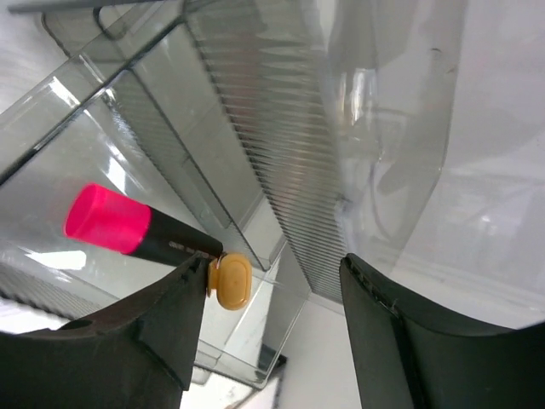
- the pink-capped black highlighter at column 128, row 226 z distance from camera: 15.8 cm
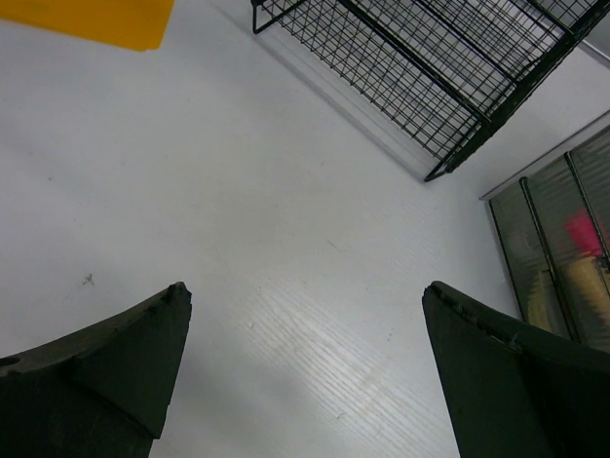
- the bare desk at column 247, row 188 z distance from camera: 35.2 cm
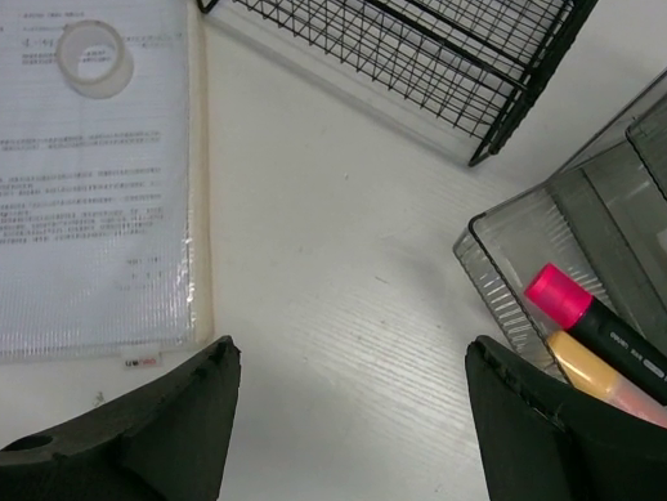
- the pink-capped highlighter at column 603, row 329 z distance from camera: 27.9 cm
